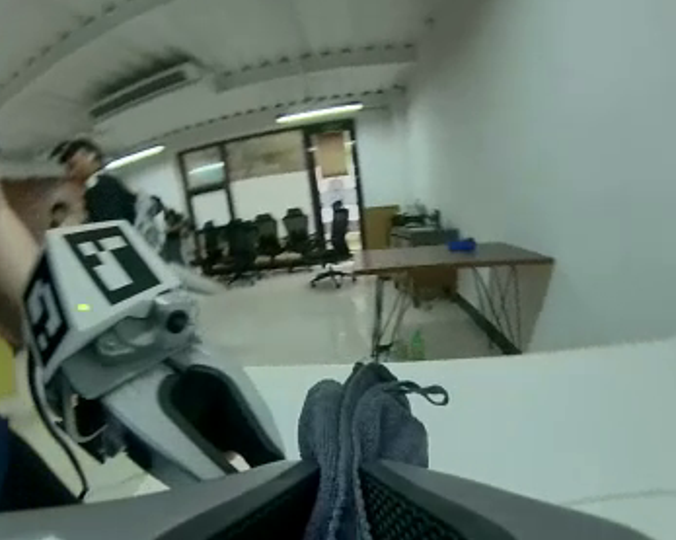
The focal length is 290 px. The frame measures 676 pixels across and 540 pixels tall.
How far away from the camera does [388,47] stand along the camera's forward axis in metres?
3.158

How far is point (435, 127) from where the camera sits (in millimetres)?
2911

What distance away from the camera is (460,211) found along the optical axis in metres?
2.521

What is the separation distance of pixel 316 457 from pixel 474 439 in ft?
0.900

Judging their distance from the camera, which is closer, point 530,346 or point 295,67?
point 530,346

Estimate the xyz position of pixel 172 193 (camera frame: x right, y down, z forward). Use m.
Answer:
(-2.802, -1.357, 4.715)

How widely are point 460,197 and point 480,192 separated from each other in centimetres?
41.7

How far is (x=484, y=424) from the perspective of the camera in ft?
0.989

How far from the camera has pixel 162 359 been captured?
0.172 meters

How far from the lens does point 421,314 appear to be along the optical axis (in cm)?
260.9

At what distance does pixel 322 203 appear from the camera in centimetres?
477.3

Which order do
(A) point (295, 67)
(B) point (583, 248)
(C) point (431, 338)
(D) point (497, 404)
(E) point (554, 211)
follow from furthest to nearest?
(A) point (295, 67)
(C) point (431, 338)
(E) point (554, 211)
(B) point (583, 248)
(D) point (497, 404)

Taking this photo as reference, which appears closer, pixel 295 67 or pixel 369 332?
pixel 369 332

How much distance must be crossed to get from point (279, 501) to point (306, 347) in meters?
2.305

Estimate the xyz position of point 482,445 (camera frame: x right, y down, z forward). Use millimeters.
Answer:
(161, 190, 269)

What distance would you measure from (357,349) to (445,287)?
1283 mm

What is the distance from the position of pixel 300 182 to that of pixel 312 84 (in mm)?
1455

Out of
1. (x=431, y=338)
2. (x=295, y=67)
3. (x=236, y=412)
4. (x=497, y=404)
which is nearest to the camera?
(x=236, y=412)

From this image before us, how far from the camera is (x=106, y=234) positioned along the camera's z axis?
0.560 feet

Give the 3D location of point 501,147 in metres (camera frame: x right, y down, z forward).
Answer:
(0.989, -0.782, 1.654)

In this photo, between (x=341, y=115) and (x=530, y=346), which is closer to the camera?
(x=530, y=346)

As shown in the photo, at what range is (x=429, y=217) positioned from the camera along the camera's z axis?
3220 mm

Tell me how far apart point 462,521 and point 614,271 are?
1.271m
